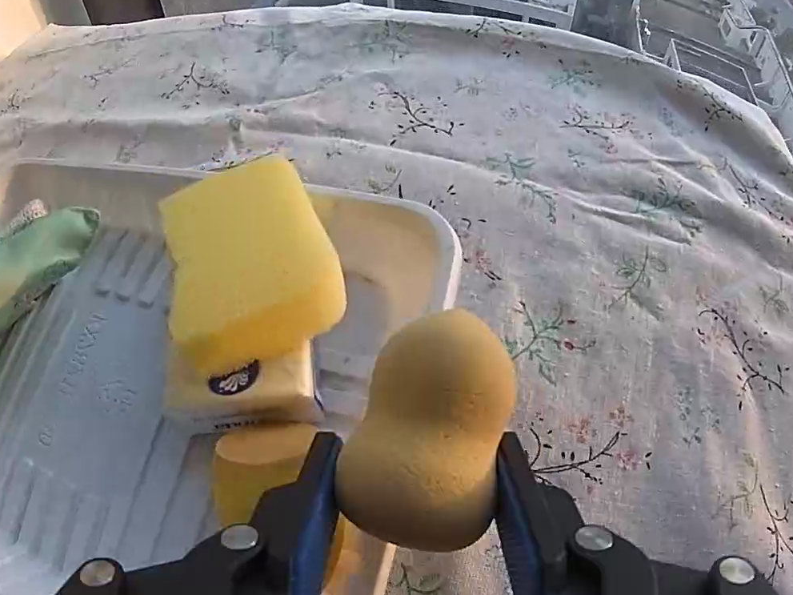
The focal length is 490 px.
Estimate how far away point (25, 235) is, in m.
0.161
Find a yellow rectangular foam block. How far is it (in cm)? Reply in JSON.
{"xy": [259, 284], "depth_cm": 14.1}
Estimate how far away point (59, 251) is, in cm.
16.7
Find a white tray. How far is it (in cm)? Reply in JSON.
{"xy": [73, 468], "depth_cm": 16.0}
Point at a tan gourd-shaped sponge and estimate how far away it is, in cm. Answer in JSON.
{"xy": [419, 461], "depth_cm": 9.9}
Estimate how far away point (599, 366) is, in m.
0.187
